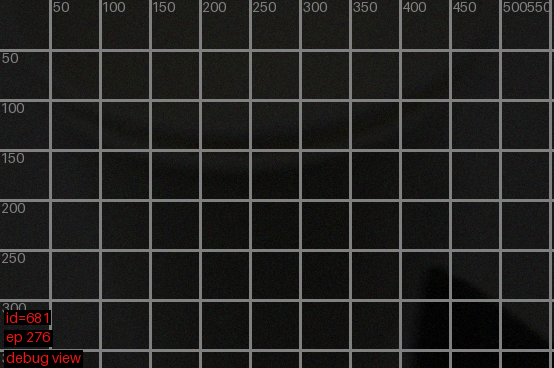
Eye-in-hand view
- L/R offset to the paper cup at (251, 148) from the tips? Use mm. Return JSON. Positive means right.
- {"right_mm": 9}
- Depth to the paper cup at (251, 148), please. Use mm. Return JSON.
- {"result_mm": 101}
